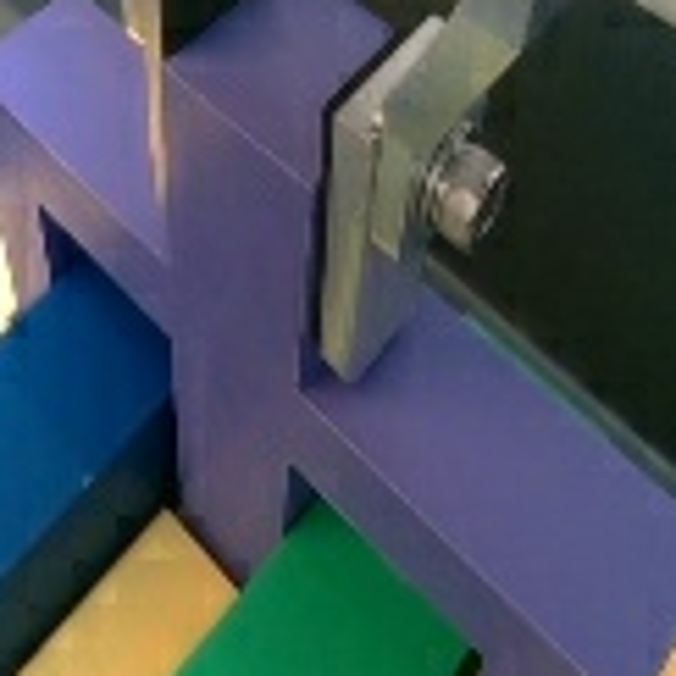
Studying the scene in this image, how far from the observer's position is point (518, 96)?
285 millimetres

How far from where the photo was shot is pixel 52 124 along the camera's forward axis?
17.4 cm

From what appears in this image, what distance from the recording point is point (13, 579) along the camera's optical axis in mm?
164

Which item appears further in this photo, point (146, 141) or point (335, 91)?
point (146, 141)

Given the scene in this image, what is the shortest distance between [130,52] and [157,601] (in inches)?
3.57

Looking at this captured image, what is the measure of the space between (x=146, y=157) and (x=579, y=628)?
0.103 meters

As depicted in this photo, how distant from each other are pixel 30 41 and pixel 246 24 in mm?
72

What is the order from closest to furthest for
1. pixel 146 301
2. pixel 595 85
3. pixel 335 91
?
pixel 335 91
pixel 146 301
pixel 595 85

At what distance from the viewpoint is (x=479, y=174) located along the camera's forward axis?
4.57 inches

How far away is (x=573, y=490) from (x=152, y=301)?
8.2cm

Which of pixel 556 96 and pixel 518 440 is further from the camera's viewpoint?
pixel 556 96

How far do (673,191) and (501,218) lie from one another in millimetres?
55

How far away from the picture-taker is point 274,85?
13.2 cm

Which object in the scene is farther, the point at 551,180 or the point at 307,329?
the point at 551,180

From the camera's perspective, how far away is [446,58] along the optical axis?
4.61 inches

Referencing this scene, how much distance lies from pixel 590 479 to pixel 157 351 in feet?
0.304

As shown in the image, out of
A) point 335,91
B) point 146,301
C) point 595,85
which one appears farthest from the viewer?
point 595,85

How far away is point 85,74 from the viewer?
18.2 centimetres

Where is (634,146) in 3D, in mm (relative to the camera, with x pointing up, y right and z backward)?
(41, 85, -266)

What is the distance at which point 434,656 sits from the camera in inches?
6.38

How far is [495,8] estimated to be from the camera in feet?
0.366

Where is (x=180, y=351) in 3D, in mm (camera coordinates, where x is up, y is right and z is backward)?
(-2, -32, -170)

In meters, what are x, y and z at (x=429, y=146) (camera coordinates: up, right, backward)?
(0.018, 0.011, -0.112)
